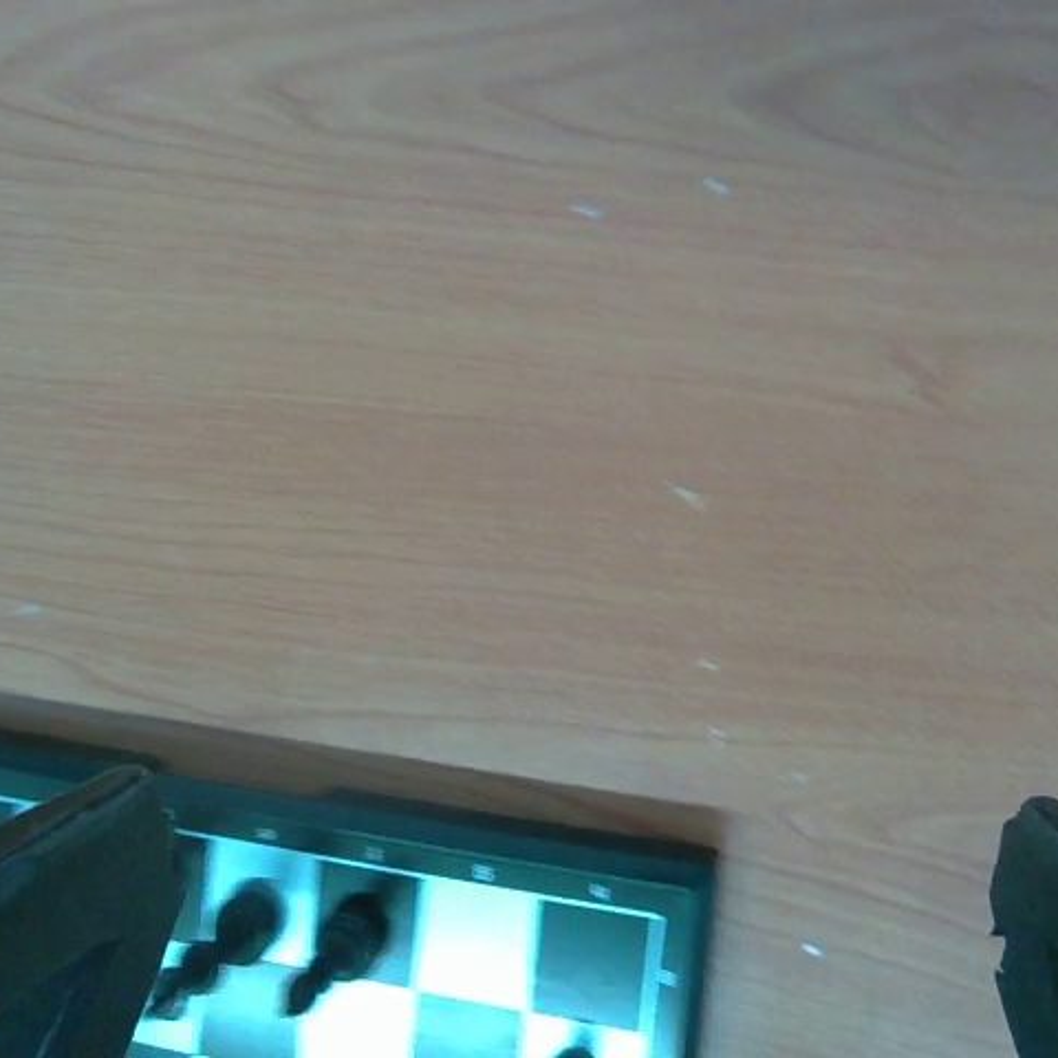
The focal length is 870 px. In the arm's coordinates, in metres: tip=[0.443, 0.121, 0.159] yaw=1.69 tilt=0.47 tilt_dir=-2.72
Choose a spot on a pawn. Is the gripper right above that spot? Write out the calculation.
Pawn: pixel (351, 937)
Spot straight below the gripper: (672, 651)
Offset right in the picture ≈ -0.083 m
Offset up in the picture ≈ -0.076 m
Picture right, in the arm's axes = (cos(yaw), sin(yaw)) = (cos(1.69), sin(1.69)) = (-0.119, 0.993)
Picture up, in the arm's axes = (-sin(yaw), cos(yaw)) = (-0.993, -0.119)
Move = offset right * picture right + offset up * picture up = -0.083 * (-0.119, 0.993) + (-0.076) * (-0.993, -0.119) = (0.085, -0.073) m
Target = tip + move = (0.443, 0.121) + (0.085, -0.073) = (0.528, 0.048) m
Length of the move = sqrt(0.085^2 + (-0.073)^2) = 0.112 m
Lined up (within 0.02 m)? 0.112 >= 0.02, so no
